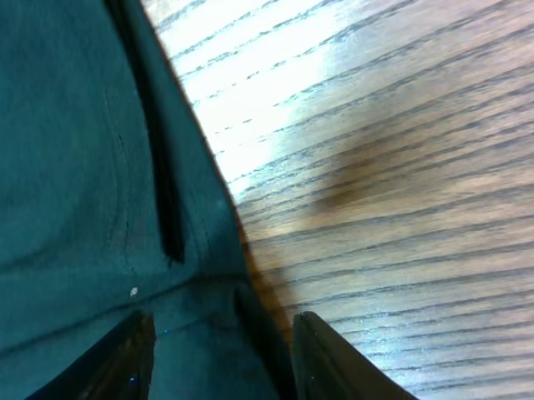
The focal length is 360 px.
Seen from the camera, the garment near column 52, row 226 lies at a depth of 147 mm.
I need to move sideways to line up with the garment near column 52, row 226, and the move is 69 mm to the left.
